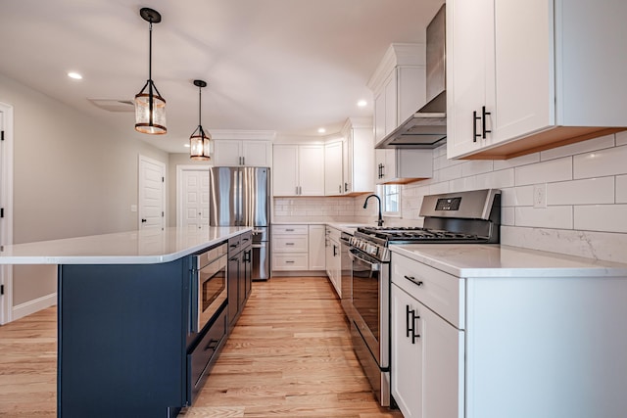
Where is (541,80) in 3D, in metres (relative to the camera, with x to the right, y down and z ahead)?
(0.72, -0.40, 0.92)

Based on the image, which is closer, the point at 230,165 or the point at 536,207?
the point at 536,207

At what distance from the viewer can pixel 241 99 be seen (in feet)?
11.0

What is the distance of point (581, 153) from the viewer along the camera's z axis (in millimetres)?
1120

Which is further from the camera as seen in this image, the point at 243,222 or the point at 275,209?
the point at 275,209

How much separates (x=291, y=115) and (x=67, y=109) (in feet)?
8.92

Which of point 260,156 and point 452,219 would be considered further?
point 260,156

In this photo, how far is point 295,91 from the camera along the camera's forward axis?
3.16 m

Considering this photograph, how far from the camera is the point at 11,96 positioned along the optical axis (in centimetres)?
288

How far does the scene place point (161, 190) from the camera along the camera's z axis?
6.11 meters

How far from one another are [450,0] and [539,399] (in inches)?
68.2

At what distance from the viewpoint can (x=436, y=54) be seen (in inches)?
74.0

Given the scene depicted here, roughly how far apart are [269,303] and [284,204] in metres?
2.23

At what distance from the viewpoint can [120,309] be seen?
133 cm

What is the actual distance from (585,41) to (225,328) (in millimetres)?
2405

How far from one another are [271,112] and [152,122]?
81.7 inches

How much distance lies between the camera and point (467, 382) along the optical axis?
2.90 feet

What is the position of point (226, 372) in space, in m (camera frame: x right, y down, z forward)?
(-0.56, 1.07, 1.92)

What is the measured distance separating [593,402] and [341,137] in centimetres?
426

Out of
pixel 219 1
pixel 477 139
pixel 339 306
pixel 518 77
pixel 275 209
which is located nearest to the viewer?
pixel 518 77

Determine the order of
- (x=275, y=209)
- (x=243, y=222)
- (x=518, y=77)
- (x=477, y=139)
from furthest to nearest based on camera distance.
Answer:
1. (x=275, y=209)
2. (x=243, y=222)
3. (x=477, y=139)
4. (x=518, y=77)

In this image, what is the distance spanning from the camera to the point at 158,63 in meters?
2.55

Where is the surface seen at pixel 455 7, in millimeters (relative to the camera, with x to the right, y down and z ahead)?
(689, -982, 1431)
